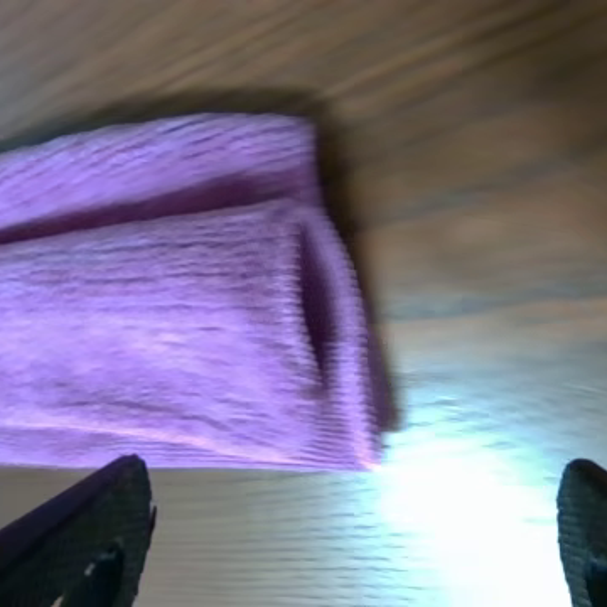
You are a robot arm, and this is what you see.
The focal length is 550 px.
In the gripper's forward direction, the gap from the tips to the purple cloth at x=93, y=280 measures 7.3 cm.
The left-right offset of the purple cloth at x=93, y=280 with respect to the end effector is 7.4 cm left.
